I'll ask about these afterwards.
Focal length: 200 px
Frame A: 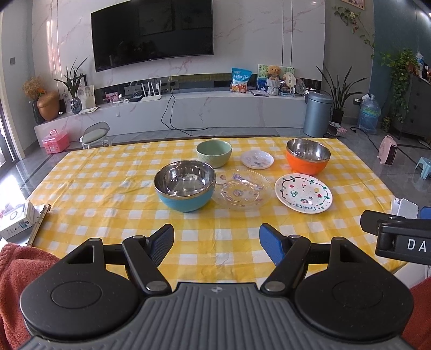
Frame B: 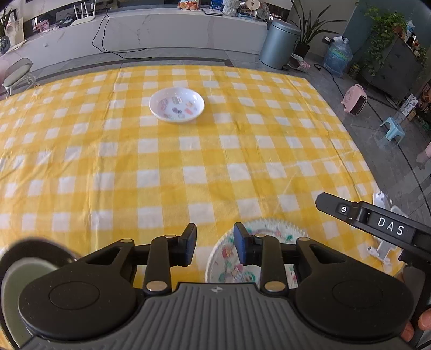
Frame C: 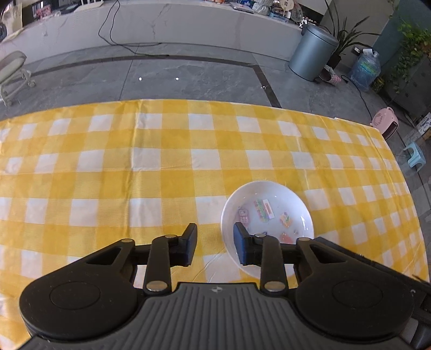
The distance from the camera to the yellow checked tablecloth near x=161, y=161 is 0.2m.
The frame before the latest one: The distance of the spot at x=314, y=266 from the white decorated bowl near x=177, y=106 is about 0.3m.
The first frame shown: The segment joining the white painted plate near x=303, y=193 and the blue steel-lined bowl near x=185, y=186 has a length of 0.3m.
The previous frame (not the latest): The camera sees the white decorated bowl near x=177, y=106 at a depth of 0.3m.
